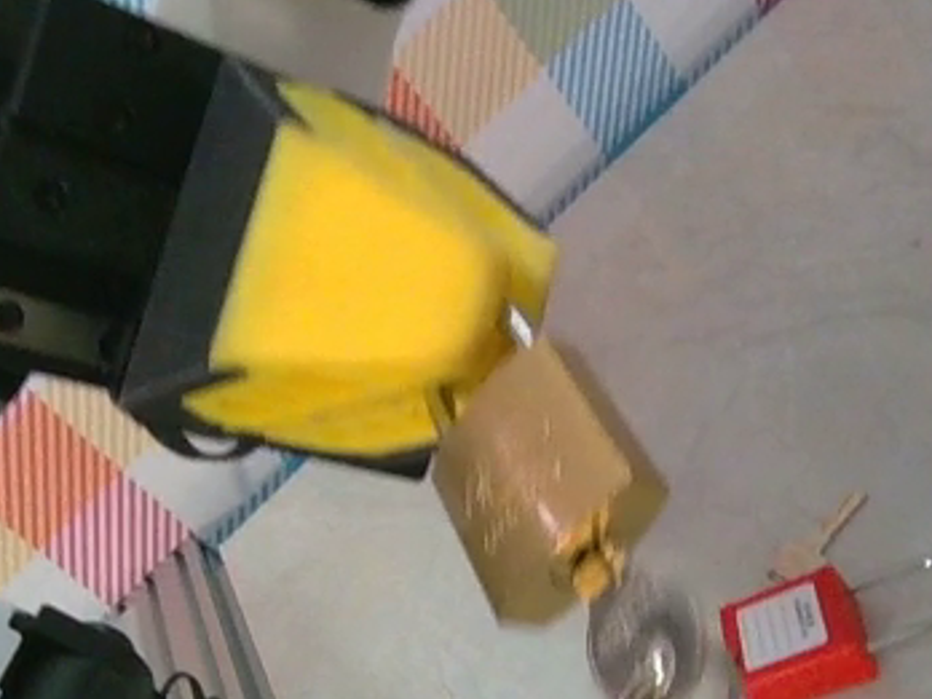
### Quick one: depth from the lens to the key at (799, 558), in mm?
I'd estimate 411 mm.

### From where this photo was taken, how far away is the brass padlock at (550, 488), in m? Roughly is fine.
Roughly 0.11 m from the viewpoint.

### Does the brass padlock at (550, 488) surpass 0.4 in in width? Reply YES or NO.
YES

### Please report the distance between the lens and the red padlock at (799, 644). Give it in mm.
Close to 359 mm.

